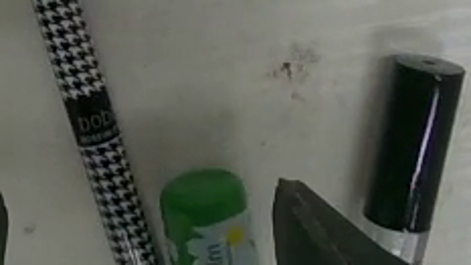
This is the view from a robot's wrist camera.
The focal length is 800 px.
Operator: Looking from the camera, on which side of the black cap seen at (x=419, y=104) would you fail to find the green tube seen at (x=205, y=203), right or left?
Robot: right
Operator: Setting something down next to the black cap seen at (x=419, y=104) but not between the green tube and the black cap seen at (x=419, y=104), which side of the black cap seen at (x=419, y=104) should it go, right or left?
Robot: right
